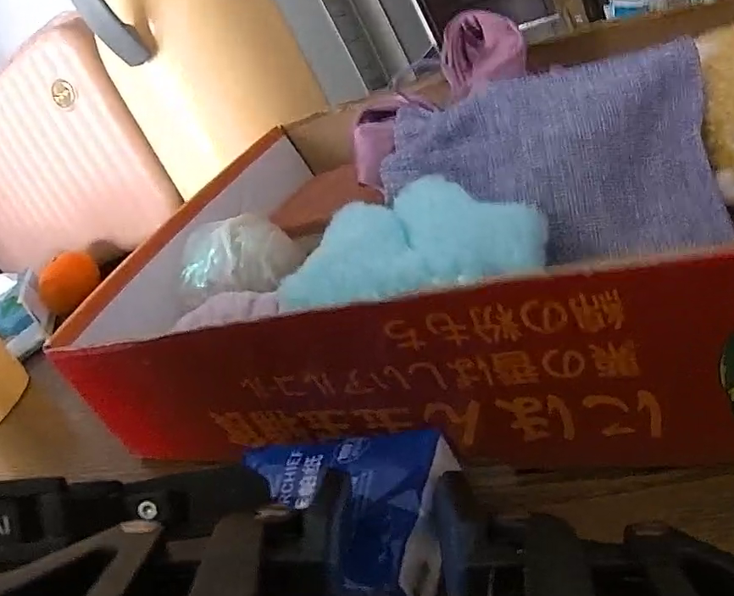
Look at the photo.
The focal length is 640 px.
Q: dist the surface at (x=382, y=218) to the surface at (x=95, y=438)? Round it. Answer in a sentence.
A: They're about 22 cm apart.
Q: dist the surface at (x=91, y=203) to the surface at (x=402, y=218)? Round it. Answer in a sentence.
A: They're about 44 cm apart.
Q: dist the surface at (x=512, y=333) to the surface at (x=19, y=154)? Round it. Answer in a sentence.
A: They're about 57 cm apart.
